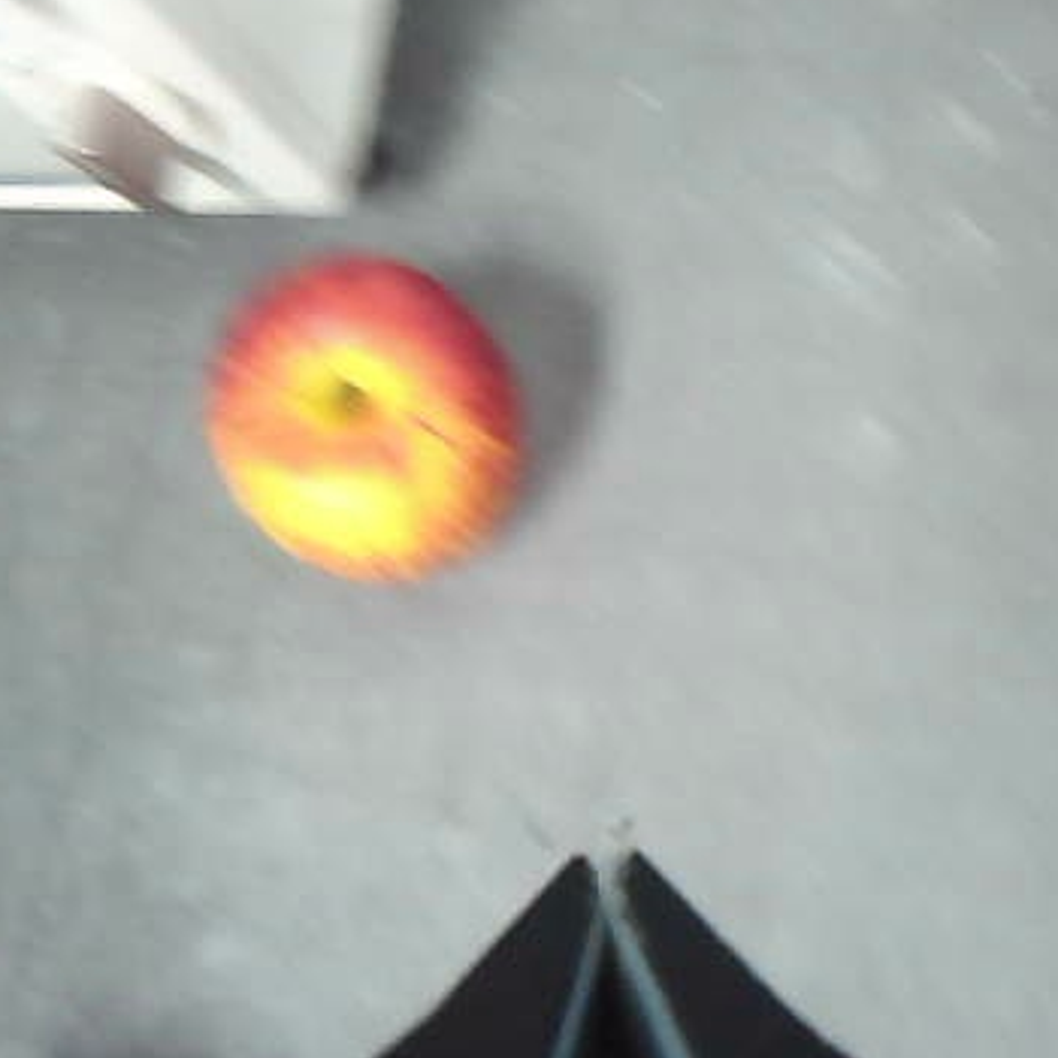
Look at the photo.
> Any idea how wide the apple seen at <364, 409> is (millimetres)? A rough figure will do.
70mm
